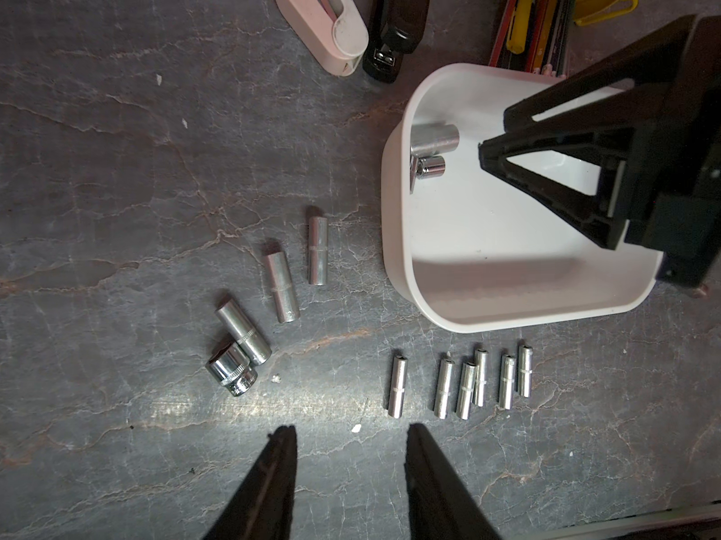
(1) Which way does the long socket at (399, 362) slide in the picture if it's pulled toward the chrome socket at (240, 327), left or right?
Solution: left
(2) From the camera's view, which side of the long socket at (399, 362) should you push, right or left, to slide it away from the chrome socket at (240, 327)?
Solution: left
